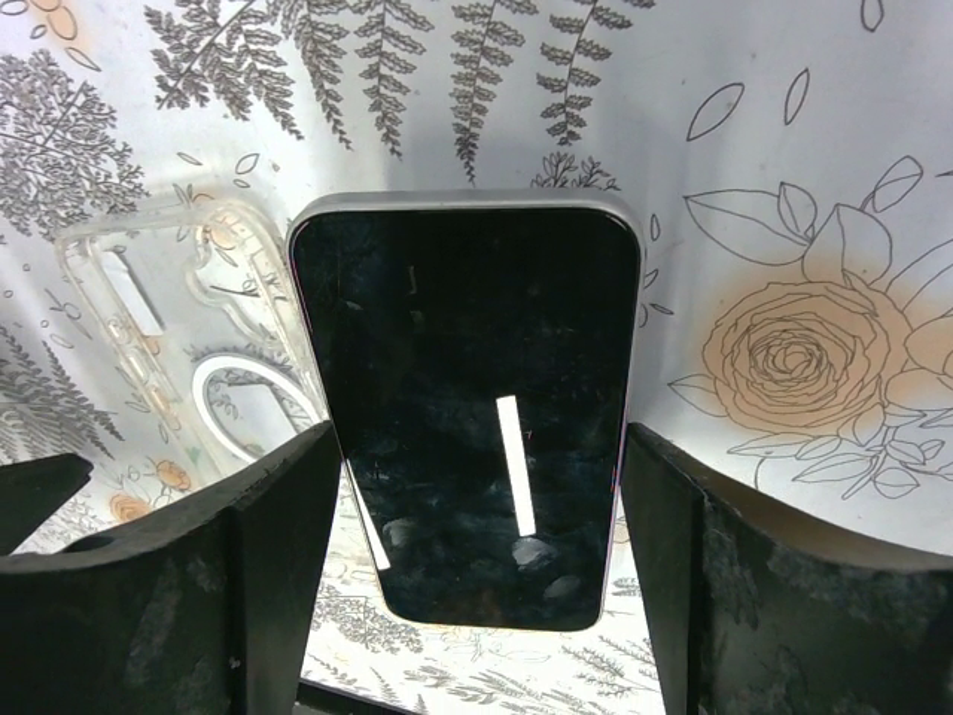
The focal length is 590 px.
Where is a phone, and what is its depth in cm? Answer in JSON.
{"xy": [471, 313], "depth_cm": 12.1}
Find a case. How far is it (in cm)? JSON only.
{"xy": [186, 291], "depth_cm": 17.9}
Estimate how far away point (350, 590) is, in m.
0.25
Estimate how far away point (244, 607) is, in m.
0.09
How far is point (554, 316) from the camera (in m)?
0.12
